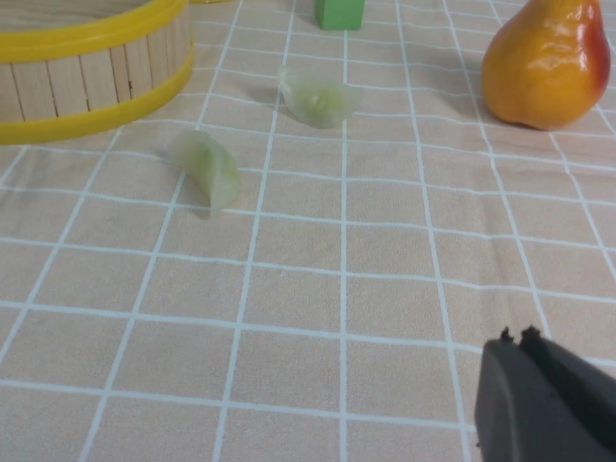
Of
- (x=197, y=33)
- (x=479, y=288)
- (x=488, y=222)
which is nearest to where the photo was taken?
(x=479, y=288)

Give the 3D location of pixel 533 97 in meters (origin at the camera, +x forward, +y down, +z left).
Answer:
(0.392, -0.087, -0.147)

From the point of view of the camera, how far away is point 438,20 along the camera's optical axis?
0.551m

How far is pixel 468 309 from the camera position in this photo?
28.9 cm

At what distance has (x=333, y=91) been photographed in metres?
0.428

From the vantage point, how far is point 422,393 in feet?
0.826

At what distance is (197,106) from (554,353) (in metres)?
0.341

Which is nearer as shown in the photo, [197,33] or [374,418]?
[374,418]

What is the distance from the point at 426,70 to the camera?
1.552 feet

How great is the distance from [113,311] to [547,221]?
0.803 feet

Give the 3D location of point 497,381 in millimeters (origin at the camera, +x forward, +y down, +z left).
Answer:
(107, 27, -34)

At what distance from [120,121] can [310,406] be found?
0.238 metres

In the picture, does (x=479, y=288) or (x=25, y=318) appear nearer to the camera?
(x=25, y=318)

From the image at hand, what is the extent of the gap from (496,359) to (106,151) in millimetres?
309

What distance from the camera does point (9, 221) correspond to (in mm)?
309

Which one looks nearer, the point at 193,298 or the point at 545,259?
the point at 193,298

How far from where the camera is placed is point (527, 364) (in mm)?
108

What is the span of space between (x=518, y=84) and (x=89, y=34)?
271 mm

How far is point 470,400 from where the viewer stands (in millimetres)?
251

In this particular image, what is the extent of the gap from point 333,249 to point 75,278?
0.437 feet

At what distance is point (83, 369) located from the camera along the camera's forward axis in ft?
0.805

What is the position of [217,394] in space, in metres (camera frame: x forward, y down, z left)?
(0.242, 0.069, 0.038)

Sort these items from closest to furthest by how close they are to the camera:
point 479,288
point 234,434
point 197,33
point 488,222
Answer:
1. point 234,434
2. point 479,288
3. point 488,222
4. point 197,33
